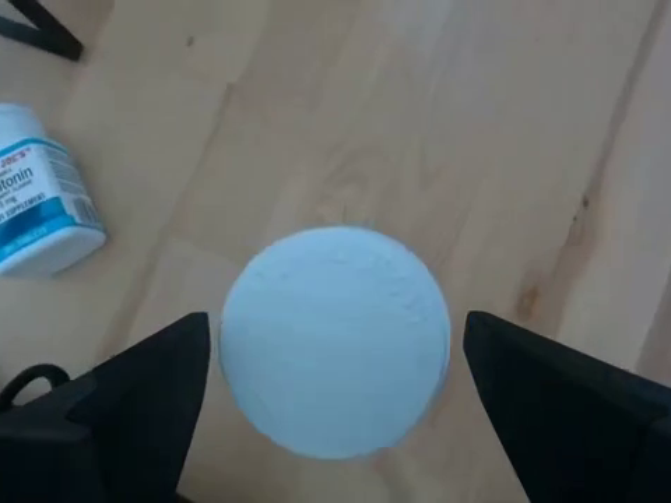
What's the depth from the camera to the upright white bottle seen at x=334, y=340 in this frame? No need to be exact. About 99 mm
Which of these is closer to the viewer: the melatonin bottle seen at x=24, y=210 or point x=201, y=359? Point x=201, y=359
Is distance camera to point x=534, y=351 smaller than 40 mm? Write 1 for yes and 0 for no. 0
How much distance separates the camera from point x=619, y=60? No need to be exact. About 239 mm
